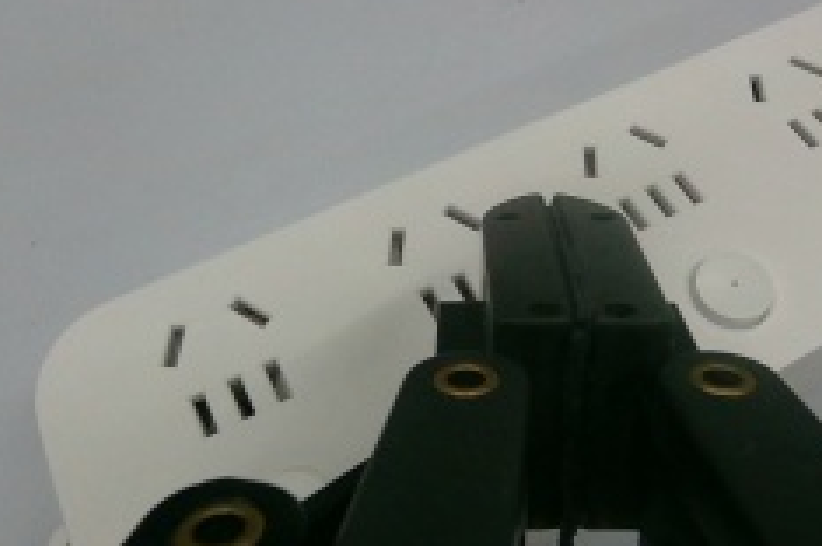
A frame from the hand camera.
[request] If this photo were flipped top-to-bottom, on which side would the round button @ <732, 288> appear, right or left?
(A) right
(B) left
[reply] A
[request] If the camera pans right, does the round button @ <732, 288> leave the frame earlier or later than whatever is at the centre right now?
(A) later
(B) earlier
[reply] A
